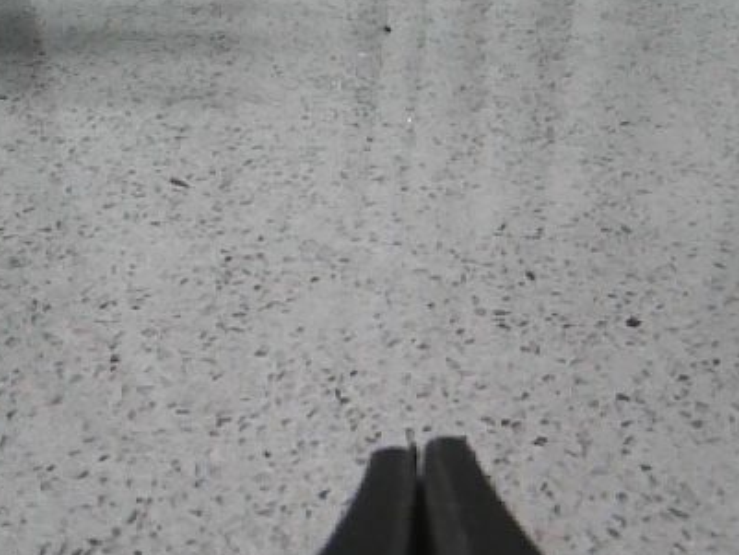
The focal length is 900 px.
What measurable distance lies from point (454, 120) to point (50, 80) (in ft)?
0.436

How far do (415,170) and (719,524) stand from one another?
0.433 feet

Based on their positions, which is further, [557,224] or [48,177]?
[48,177]

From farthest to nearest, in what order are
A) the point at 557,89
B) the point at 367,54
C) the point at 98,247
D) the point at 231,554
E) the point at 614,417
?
the point at 367,54 > the point at 557,89 > the point at 98,247 > the point at 614,417 > the point at 231,554

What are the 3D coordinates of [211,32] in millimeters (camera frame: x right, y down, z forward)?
(-58, -90, 333)

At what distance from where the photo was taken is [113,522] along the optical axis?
162 millimetres

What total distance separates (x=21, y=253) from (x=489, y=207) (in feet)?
0.388

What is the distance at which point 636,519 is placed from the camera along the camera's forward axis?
0.523ft

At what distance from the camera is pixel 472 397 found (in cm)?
18.4

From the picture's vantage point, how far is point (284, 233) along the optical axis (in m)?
0.231

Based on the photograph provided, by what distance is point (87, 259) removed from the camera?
22.4cm

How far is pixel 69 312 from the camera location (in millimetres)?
208

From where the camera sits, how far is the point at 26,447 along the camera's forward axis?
0.579 ft

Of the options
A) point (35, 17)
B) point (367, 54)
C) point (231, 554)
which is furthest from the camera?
point (35, 17)

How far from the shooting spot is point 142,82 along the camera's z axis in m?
0.302

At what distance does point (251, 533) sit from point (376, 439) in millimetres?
30

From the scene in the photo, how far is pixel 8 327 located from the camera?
204 mm

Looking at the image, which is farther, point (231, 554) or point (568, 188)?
point (568, 188)

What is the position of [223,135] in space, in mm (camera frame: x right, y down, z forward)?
(-43, -43, 273)

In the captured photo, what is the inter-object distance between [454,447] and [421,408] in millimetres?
71

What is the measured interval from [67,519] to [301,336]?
60mm

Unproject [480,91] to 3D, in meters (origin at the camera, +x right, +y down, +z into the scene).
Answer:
(0.036, -0.061, 0.295)
